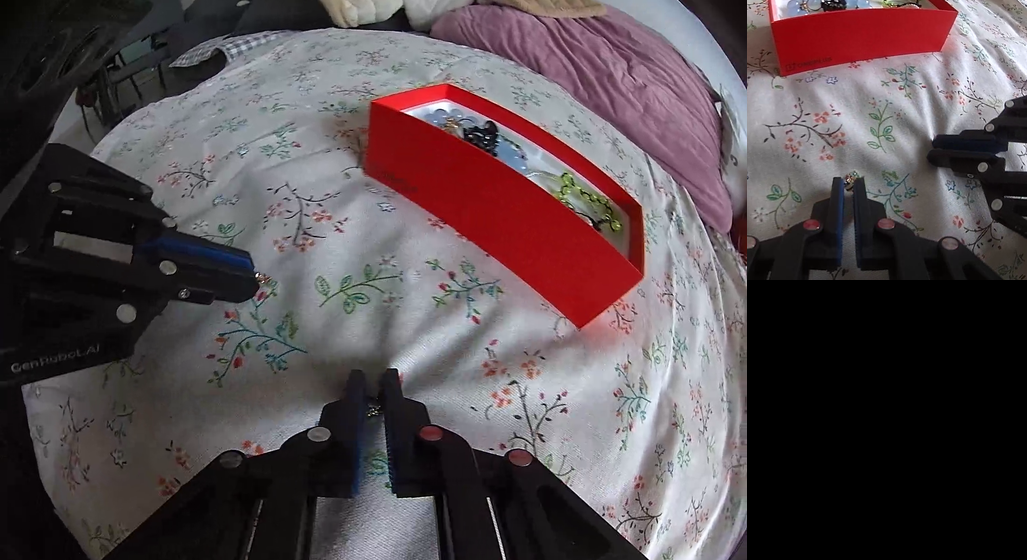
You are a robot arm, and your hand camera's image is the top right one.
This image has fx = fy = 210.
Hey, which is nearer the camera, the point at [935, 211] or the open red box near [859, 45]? point at [935, 211]
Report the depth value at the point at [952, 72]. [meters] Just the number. 0.203
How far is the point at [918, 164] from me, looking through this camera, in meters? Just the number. 0.151
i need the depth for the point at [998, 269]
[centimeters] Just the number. 12.0
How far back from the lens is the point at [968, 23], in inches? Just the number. 11.1
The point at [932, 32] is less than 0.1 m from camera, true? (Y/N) N
